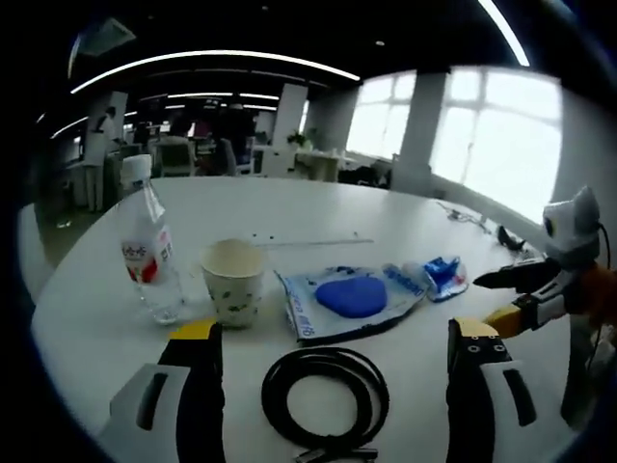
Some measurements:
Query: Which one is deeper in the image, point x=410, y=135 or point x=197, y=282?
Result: Point x=410, y=135
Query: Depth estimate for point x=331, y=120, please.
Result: About 478 cm
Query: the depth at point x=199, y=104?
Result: About 208 cm
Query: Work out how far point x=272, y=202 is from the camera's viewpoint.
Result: About 58 cm
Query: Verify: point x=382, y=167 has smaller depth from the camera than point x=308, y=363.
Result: No
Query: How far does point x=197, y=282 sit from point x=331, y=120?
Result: About 553 cm
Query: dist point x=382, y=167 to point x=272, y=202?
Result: About 253 cm
